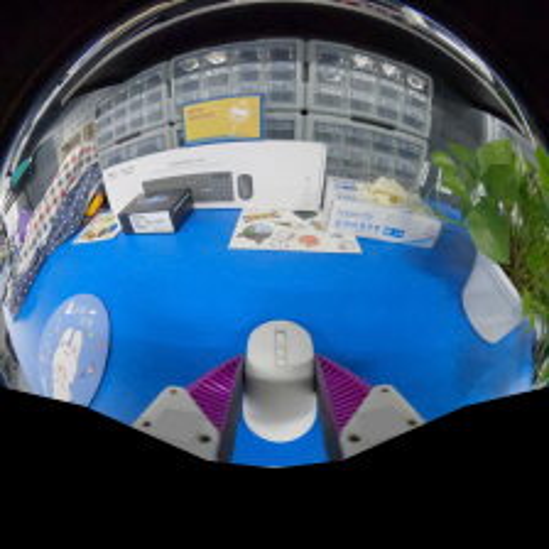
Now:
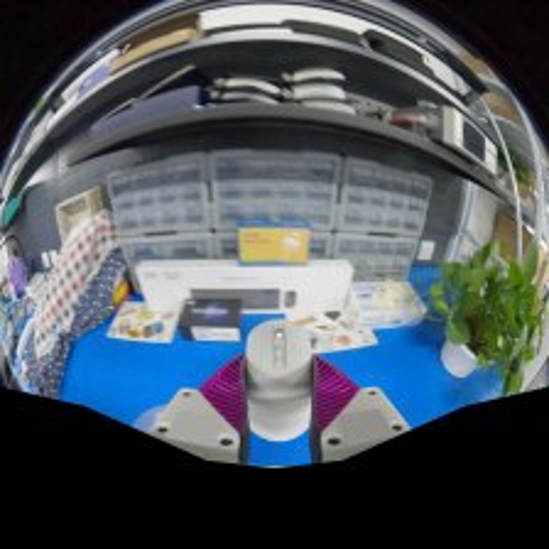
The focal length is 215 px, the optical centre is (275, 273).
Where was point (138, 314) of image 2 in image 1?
[103, 221]
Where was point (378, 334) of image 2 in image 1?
[365, 243]
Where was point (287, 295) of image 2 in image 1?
[241, 180]
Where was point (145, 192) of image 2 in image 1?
[120, 106]
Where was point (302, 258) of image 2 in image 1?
[254, 131]
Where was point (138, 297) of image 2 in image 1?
[109, 207]
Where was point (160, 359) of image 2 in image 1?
[99, 253]
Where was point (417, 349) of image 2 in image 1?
[426, 276]
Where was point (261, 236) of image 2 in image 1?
[204, 110]
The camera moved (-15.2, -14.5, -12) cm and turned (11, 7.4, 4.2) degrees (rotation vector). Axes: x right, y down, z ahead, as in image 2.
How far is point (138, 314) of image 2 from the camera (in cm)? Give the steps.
Same point in image 1: (103, 221)
Lens distortion: too large to triangulate
Depth by eye ≈ 50.6 cm
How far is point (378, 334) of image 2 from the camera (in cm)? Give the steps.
Same point in image 1: (365, 243)
Lens distortion: too large to triangulate
Depth by eye ≈ 47.9 cm
